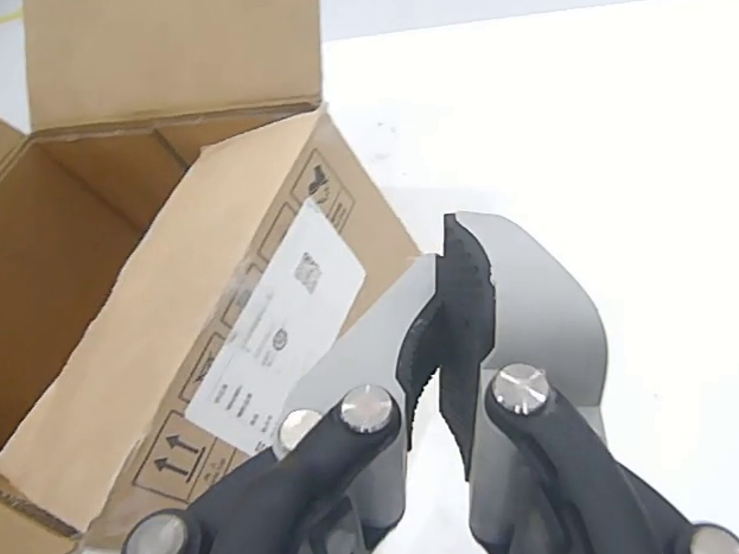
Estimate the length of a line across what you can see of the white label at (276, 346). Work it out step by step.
Real size ≈ 12.6 cm
Edges: (223, 440), (339, 235)
Size in pixels = √((339 - 223)² + (440 - 235)²) = 236 px
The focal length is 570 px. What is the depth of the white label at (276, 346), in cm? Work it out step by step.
Depth = focal length × real size / size in pixels = 570 × 12.6 / 236 = 30.4 cm
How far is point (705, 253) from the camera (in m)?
0.358
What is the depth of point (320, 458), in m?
0.077
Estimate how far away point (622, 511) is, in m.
0.068
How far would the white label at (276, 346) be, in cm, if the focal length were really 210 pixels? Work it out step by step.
Depth = focal length × real size / size in pixels = 210 × 12.6 / 236 = 11.2 cm
